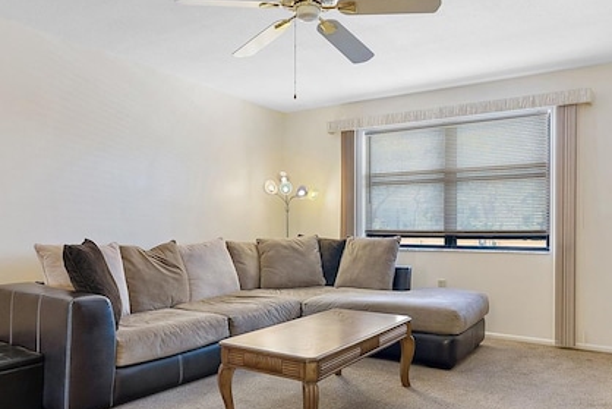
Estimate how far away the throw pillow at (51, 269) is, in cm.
305.1
